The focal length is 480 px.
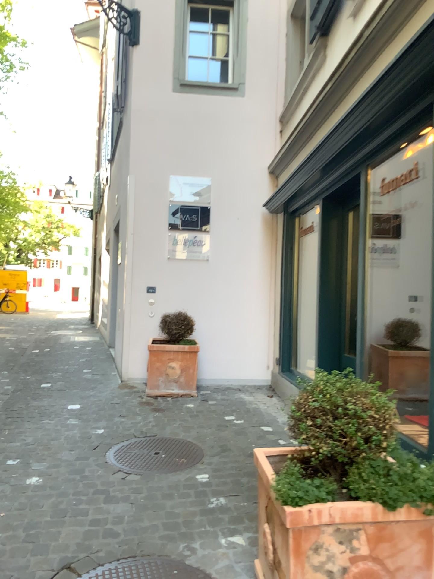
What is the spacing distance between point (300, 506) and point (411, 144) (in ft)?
6.72

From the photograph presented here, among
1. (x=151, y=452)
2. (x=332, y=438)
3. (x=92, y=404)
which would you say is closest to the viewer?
(x=332, y=438)

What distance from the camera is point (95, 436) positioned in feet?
12.5

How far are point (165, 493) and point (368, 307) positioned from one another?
5.92 ft

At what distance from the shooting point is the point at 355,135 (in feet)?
9.97

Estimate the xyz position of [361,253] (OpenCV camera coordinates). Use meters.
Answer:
(0.99, -0.24, 3.31)

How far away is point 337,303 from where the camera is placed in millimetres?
4289

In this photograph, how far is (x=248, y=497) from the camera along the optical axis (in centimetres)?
284

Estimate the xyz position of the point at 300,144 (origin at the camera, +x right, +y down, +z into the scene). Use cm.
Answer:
(79, -136, 459)

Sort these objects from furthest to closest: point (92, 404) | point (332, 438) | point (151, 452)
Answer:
point (92, 404) → point (151, 452) → point (332, 438)

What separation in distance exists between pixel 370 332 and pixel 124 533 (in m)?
2.01

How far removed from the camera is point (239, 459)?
11.1 feet

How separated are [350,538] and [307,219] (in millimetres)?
3637

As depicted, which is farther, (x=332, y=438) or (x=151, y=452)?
(x=151, y=452)

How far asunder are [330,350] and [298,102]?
245 cm

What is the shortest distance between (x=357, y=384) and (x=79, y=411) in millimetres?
3212

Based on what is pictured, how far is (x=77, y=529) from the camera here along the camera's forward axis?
2.46 metres

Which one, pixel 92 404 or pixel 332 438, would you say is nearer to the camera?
pixel 332 438

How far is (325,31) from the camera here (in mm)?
4047

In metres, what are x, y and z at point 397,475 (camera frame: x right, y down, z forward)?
(0.62, 0.65, 1.67)

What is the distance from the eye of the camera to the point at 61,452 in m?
3.45

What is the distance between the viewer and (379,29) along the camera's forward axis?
2.82m
